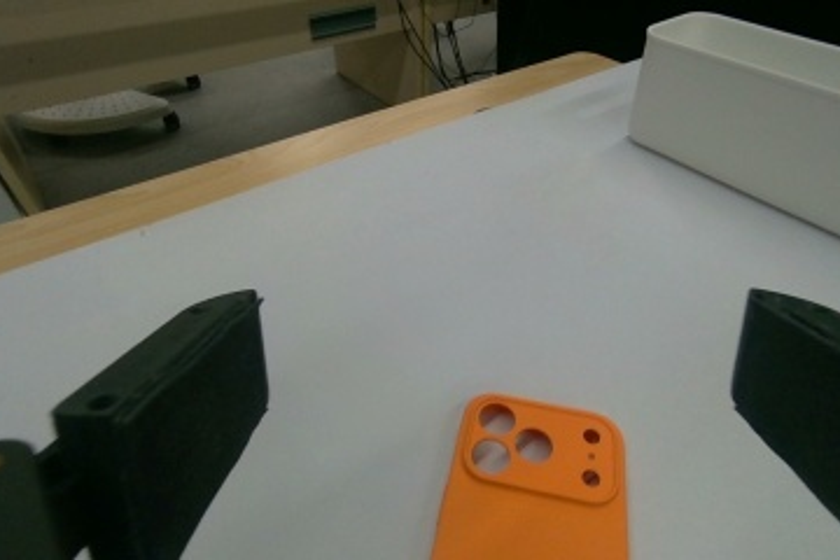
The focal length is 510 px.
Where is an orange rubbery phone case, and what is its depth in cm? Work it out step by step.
Pixel: (533, 495)
Endpoints: (449, 477), (624, 477)
Apparent span = 624 − 449 = 175 px
Real span ≈ 7.5 cm
Depth = focal length × real span ÷ apparent span = 510 × 7.5 ÷ 175 = 21.9 cm
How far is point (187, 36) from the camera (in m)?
1.218
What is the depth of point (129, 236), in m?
0.344
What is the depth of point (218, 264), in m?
0.326
